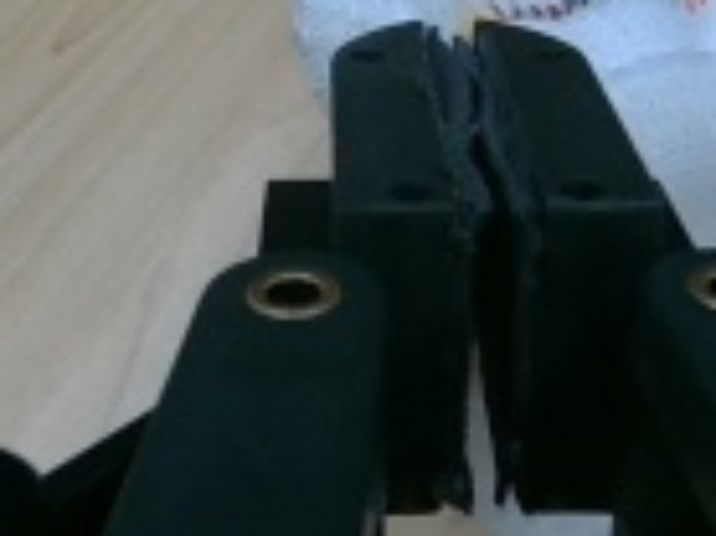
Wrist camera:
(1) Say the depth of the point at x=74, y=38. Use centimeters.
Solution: 28.4cm
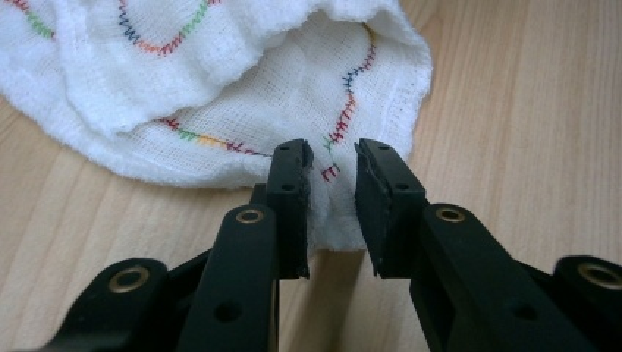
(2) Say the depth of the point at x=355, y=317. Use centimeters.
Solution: 10.0cm
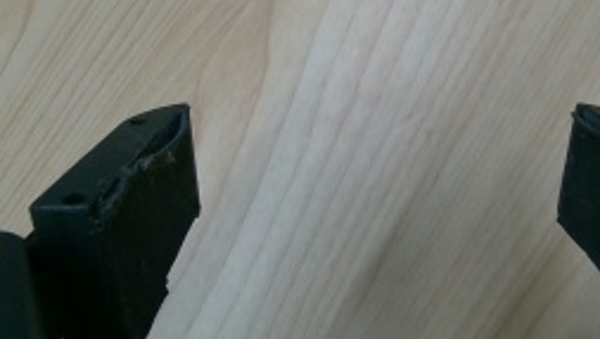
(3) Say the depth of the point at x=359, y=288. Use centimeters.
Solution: 13.5cm
